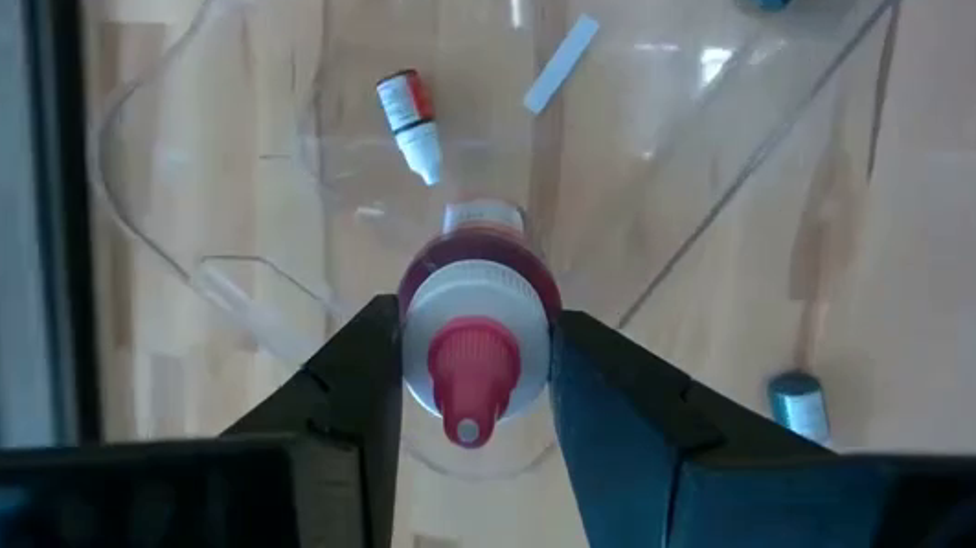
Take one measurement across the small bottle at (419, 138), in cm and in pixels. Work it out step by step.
True span ≈ 4.9 cm
Edges: (393, 73), (437, 183)
Span in the image = √((437 - 393)² + (183 - 73)²) = 118 px
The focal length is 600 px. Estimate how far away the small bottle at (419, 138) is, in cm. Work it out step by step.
Distance = focal length · true span / span in the image = 600 · 4.9 / 118 = 24.9 cm
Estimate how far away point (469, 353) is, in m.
0.095
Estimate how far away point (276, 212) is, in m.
0.292
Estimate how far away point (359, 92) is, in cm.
27.2
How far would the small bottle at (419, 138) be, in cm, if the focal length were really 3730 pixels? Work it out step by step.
Distance = focal length · true span / span in the image = 3730 · 4.9 / 118 = 154.9 cm
